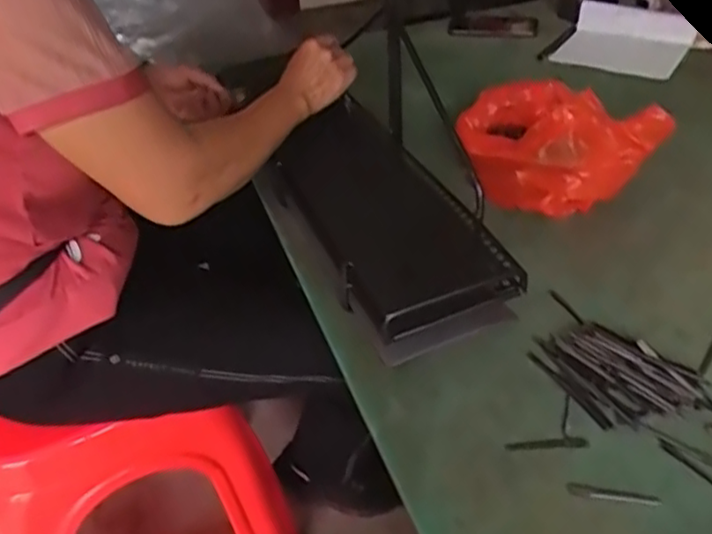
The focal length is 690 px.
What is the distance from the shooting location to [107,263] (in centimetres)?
71.3

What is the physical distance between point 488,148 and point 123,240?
470 millimetres

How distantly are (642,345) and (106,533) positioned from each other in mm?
948

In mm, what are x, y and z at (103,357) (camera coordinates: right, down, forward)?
(-264, 95, 721)

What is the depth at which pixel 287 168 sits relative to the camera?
78.7 cm

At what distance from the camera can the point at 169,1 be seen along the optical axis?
2.014 meters

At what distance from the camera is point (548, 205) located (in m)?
0.771

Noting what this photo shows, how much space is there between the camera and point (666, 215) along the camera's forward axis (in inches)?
30.91

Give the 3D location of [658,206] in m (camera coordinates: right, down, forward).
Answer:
(0.351, -0.070, 0.798)

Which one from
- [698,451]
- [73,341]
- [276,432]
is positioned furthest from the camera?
[276,432]

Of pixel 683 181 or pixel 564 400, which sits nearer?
pixel 564 400

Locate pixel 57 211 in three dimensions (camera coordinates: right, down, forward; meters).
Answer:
(-0.286, -0.053, 0.661)

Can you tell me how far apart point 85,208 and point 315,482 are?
25.12 inches

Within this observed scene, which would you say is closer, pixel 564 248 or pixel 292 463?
pixel 564 248

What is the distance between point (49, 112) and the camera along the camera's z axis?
54.2 cm

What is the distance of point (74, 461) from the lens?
0.769 m

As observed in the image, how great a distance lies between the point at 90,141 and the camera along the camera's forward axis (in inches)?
24.16

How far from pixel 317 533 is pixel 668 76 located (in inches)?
36.12

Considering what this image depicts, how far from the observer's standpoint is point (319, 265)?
75.2cm

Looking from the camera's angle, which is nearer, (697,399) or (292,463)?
(697,399)

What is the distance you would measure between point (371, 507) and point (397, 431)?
0.626 metres

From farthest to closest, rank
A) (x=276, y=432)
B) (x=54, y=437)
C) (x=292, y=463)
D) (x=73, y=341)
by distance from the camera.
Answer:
(x=276, y=432) → (x=292, y=463) → (x=54, y=437) → (x=73, y=341)

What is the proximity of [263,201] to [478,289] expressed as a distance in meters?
0.279
